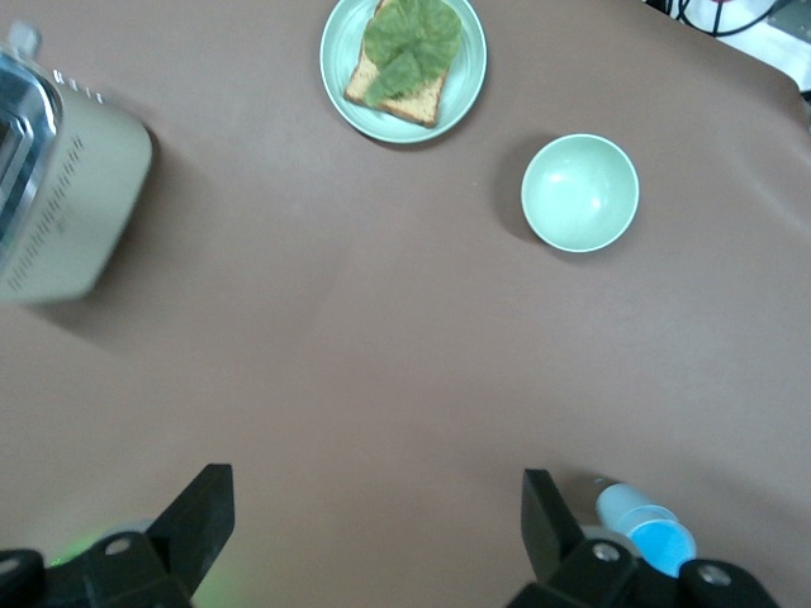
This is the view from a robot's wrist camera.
**Question:** Would a gripper moving from the cream-and-chrome toaster @ (x=74, y=152) to the small light-blue plastic cup @ (x=626, y=512) need to go leftward in the frame?
**Answer:** No.

**Question:** If the arm carries something sideways from the cream-and-chrome toaster @ (x=74, y=152) to the small light-blue plastic cup @ (x=626, y=512), which direction does it move across the picture, right or left?
**Answer:** Right.

